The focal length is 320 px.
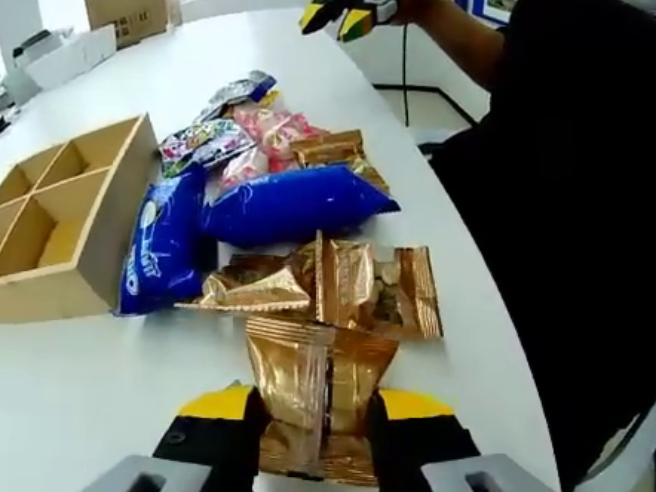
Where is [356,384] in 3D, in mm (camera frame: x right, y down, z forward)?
(11, 51, 107)

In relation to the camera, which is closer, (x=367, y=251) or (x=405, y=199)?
(x=367, y=251)

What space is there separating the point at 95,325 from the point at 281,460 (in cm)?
14.3

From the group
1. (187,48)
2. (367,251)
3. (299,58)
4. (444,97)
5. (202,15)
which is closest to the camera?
(367,251)

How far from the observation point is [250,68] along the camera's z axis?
0.468m

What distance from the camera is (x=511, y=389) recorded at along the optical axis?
135 mm

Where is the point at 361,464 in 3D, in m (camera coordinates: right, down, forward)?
(0.014, 0.081, 0.094)

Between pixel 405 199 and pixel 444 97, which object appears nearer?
pixel 405 199

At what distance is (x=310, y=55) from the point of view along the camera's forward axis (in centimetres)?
51.8

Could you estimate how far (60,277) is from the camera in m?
0.126

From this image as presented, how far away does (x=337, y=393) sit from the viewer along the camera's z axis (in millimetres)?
104

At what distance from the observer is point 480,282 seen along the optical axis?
0.182 m

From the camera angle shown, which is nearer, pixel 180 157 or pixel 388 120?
pixel 180 157

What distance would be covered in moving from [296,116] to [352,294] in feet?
0.643

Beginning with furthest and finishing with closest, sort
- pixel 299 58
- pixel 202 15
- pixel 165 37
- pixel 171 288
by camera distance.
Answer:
pixel 202 15, pixel 165 37, pixel 299 58, pixel 171 288

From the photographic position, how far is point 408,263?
16.9cm

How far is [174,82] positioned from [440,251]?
1.710 feet

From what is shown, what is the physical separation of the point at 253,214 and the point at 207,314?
63 mm

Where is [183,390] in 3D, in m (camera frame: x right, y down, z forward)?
(-0.072, 0.073, 0.133)

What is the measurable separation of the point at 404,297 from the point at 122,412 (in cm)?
16.1

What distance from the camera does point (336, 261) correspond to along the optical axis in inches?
6.49

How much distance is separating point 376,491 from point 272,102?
367mm

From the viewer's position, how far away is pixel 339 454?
9.6 centimetres
